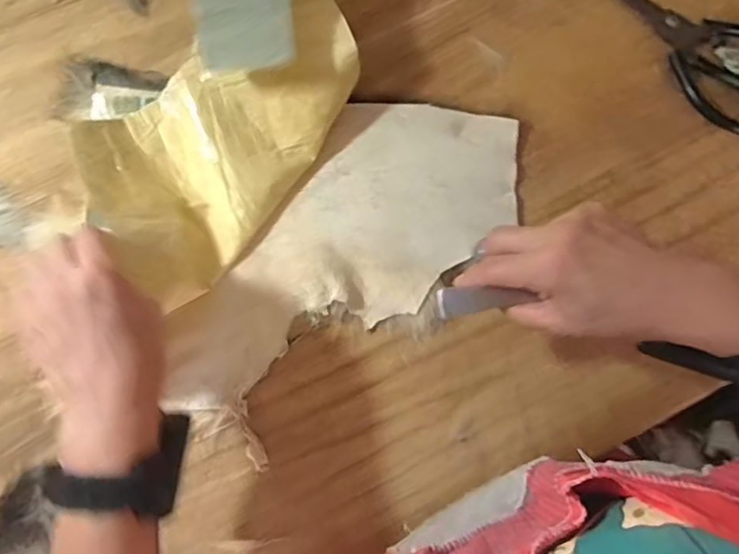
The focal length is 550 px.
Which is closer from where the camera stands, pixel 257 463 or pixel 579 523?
pixel 579 523

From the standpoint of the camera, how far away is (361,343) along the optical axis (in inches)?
18.79

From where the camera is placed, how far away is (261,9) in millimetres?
437

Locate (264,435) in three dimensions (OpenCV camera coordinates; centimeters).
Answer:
(-8.9, 13.3, 45.6)

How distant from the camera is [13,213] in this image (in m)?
0.47

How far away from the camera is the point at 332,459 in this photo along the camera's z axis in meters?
0.45

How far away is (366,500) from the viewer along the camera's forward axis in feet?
1.48

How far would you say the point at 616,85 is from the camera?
0.54 meters

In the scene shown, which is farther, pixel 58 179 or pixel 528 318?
pixel 58 179

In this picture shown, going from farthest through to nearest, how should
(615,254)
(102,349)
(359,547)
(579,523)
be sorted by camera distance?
(359,547)
(615,254)
(102,349)
(579,523)

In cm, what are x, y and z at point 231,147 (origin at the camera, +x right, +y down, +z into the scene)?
(-12.0, -11.2, 46.8)

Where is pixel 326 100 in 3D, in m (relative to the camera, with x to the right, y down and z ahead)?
(-0.038, -0.152, 0.473)

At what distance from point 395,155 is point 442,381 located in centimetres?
20.5

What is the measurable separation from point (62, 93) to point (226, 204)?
0.20 metres

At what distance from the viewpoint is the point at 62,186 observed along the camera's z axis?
0.48 m

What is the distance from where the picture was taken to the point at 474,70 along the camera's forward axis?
21.18 inches

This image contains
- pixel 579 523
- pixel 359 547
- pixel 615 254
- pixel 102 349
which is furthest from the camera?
pixel 359 547

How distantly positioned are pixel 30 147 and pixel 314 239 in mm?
279

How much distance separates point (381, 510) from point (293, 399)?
11.4 cm

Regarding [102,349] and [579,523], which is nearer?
[579,523]

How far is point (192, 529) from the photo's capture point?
0.43 m

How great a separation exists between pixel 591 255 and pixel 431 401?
190 mm

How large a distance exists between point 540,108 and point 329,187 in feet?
0.70
